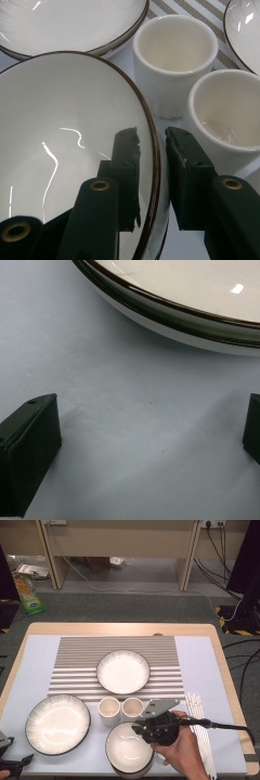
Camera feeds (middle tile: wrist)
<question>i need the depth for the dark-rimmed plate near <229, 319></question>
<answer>7.1 centimetres</answer>
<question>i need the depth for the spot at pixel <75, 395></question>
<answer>11.0 centimetres</answer>
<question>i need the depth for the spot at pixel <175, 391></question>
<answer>11.0 centimetres</answer>
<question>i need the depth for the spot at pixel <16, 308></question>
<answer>13.0 centimetres</answer>
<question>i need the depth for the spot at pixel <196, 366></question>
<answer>11.4 centimetres</answer>
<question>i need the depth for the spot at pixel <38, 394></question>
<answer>11.1 centimetres</answer>
